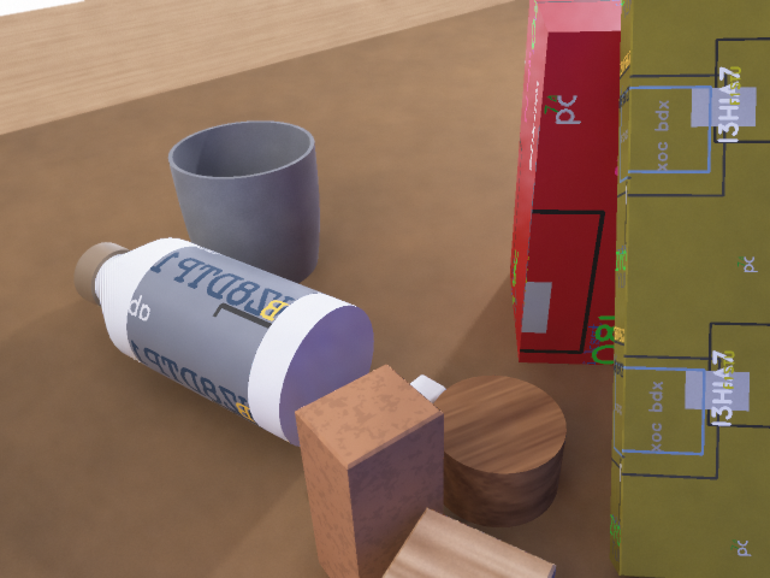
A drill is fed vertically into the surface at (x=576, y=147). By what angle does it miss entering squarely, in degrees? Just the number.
90
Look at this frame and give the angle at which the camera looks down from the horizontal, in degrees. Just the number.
35
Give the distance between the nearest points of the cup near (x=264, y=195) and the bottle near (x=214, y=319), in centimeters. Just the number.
1.6
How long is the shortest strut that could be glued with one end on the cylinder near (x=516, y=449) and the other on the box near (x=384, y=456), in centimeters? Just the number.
1.6
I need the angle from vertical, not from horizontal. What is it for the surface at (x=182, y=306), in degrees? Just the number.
52
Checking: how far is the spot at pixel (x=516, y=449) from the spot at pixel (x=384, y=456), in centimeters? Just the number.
6.8
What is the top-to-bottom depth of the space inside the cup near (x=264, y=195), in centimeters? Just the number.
6.6
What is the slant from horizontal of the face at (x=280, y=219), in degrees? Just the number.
88
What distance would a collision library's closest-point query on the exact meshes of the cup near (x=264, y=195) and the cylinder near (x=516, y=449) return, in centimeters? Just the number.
12.9
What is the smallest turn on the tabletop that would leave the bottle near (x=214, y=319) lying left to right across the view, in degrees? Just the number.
35
